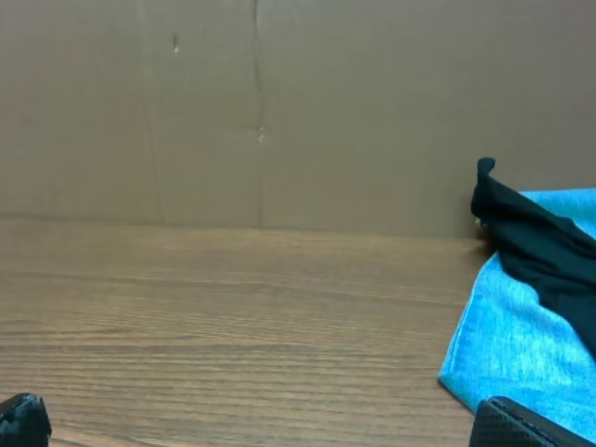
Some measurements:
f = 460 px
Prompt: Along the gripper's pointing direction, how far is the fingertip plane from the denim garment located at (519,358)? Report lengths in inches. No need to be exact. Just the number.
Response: 9

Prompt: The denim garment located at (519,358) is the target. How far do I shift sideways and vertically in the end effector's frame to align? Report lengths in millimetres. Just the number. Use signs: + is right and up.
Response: [+210, -162]

